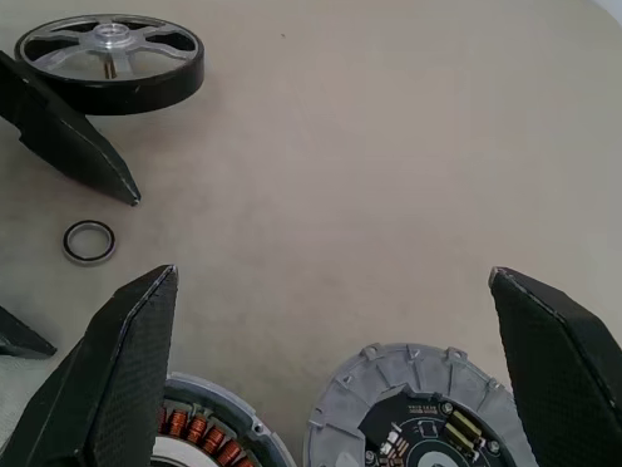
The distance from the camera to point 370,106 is 302 mm.
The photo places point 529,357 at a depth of 90 mm.
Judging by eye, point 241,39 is 296 mm from the camera.
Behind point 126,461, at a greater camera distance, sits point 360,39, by 275 mm.
